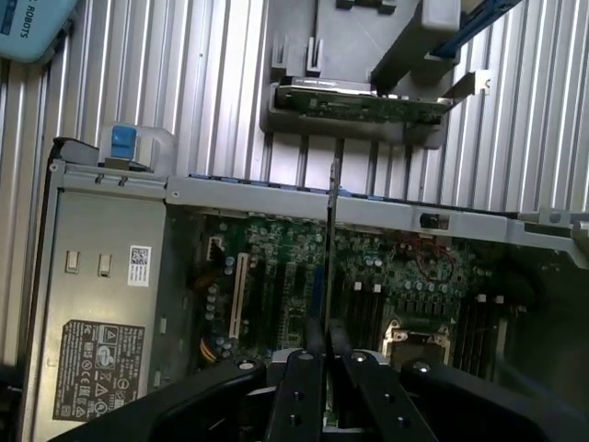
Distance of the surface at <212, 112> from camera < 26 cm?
no
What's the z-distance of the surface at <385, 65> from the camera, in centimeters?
35.2 cm
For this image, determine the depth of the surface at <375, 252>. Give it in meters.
0.388 m
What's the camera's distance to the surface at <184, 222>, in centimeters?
28.1 cm
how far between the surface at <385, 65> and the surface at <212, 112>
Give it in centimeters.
18.6 cm
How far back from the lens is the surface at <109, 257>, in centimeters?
22.8 cm
